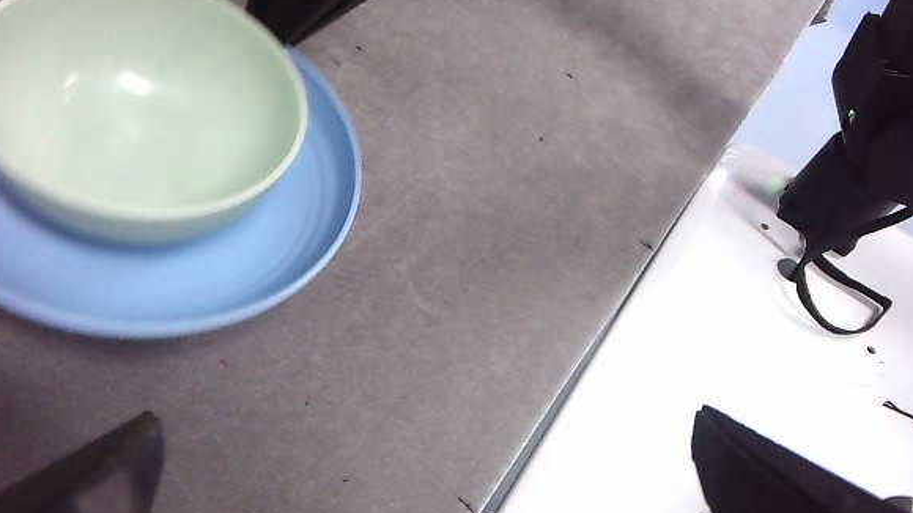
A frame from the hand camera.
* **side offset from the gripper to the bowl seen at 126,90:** Left: 6.2 inches
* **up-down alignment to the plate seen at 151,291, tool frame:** Down: 2.7 inches
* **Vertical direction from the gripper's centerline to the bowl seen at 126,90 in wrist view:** Up
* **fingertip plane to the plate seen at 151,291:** 8.6 inches
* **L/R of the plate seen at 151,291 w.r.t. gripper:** Left
